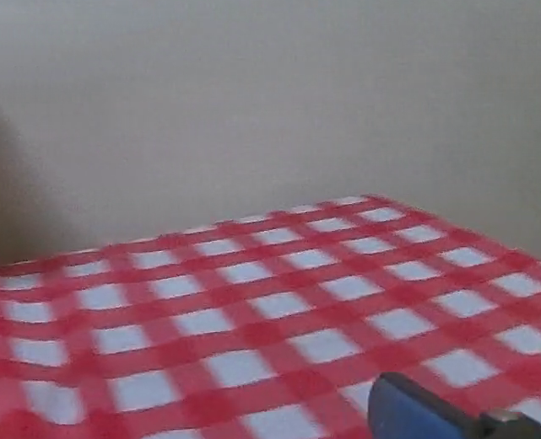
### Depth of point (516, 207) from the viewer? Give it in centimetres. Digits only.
81.9

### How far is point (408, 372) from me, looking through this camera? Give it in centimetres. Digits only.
32.7

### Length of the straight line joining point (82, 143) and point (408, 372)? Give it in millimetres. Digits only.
353

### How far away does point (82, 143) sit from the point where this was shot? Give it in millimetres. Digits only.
537

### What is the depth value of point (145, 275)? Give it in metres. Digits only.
0.469

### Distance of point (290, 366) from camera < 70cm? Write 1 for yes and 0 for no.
1

